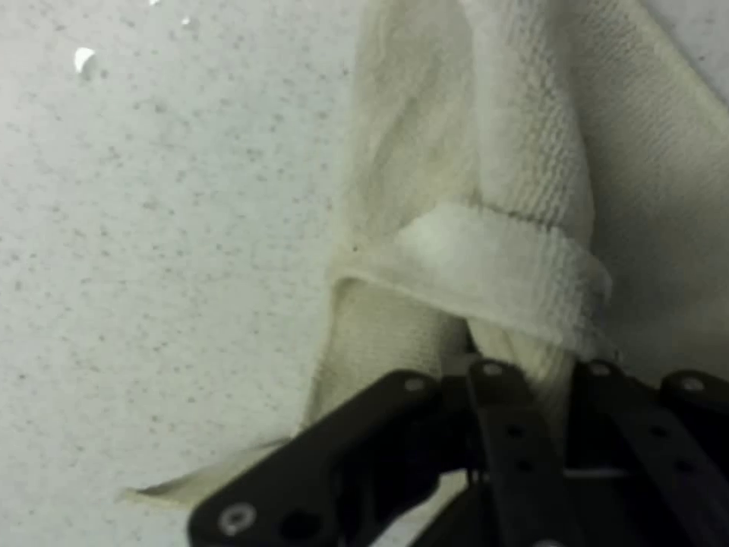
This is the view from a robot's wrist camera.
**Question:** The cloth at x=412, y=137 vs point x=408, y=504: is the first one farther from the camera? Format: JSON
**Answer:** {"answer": true}

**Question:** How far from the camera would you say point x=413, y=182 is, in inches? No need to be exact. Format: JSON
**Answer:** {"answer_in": 6}

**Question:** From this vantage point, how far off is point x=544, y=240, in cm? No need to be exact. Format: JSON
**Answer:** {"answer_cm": 13}

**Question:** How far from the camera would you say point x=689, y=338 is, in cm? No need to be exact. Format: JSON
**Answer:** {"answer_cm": 16}

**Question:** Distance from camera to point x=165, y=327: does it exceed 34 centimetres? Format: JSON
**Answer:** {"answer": false}

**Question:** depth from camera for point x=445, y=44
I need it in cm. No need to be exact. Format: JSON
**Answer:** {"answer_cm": 15}

